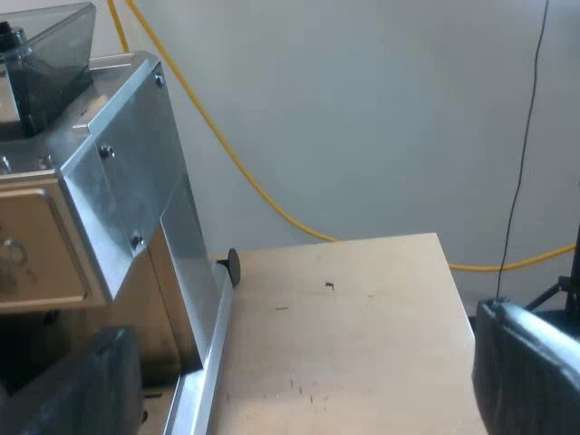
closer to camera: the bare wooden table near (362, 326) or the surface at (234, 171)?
the bare wooden table near (362, 326)

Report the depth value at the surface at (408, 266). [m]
0.737 metres

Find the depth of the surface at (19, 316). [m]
0.510 metres

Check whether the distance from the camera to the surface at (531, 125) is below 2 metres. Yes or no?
yes

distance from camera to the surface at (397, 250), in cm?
77.2 centimetres

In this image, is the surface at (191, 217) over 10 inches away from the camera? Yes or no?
yes

